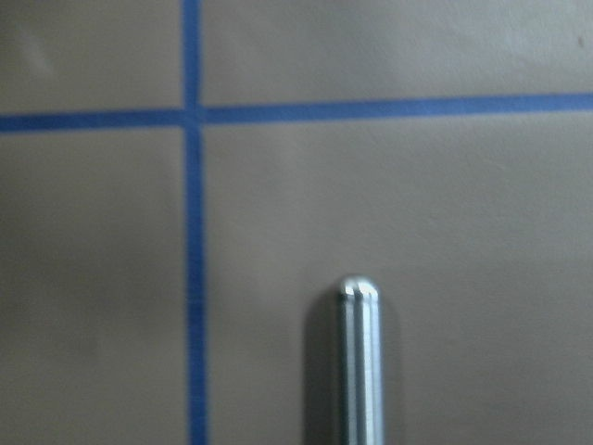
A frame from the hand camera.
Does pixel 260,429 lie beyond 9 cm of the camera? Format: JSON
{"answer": true}
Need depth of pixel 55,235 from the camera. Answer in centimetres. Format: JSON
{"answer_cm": 21.2}
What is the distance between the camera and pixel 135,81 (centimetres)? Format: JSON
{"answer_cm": 21.9}
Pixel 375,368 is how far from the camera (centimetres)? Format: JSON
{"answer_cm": 19.6}
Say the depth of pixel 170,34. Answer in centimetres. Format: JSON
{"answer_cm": 22.1}
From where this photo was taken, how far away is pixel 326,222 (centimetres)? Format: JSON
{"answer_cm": 21.7}
